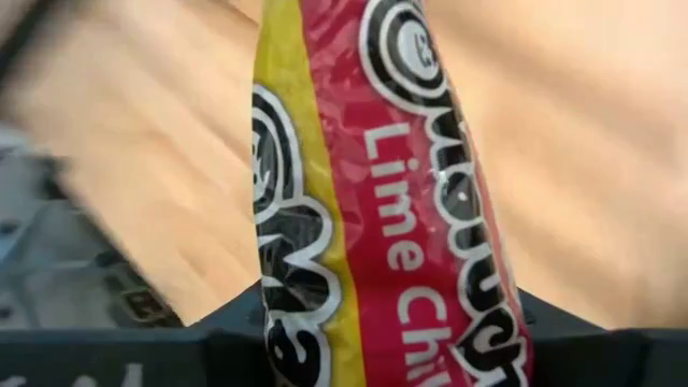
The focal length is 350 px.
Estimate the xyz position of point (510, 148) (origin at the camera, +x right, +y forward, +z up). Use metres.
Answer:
(0.172, 0.355, 0.048)

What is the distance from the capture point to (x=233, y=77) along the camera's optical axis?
457 mm

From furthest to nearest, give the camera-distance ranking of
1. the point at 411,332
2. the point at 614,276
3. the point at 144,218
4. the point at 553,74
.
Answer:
the point at 144,218 > the point at 553,74 > the point at 614,276 > the point at 411,332

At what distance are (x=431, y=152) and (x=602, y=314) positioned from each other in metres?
0.354

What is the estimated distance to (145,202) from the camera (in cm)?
46.5

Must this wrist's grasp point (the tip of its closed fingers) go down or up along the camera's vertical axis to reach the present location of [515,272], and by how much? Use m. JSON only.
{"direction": "down", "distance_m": 0.057}

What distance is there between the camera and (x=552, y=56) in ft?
1.171

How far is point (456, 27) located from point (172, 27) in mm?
392

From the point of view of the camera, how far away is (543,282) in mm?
330

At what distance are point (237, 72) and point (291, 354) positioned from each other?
0.454 meters

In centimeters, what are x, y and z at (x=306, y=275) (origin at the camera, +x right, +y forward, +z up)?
(-0.7, 6.5, -1.5)

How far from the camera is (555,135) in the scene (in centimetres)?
34.6

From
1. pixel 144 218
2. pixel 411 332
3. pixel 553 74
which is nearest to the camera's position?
pixel 411 332

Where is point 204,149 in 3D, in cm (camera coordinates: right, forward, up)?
(-17.8, 45.2, 5.9)

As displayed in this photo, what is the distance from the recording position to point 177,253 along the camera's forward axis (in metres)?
0.440

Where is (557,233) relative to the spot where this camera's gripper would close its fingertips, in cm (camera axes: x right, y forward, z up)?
(19.7, 22.4, -1.8)

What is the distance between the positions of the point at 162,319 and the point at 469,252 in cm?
43.4

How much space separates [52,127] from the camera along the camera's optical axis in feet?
1.751

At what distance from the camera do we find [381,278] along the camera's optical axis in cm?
6.3

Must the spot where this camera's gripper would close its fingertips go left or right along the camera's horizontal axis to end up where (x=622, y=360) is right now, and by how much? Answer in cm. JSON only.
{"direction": "right", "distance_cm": 2.3}

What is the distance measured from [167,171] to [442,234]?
474mm

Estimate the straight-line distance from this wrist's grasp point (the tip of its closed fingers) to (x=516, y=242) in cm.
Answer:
28.4

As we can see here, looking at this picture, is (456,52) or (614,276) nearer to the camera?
(614,276)

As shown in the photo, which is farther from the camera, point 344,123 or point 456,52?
point 456,52

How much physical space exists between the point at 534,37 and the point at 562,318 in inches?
15.46

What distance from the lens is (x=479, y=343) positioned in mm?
61

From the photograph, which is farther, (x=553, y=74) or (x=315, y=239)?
(x=553, y=74)
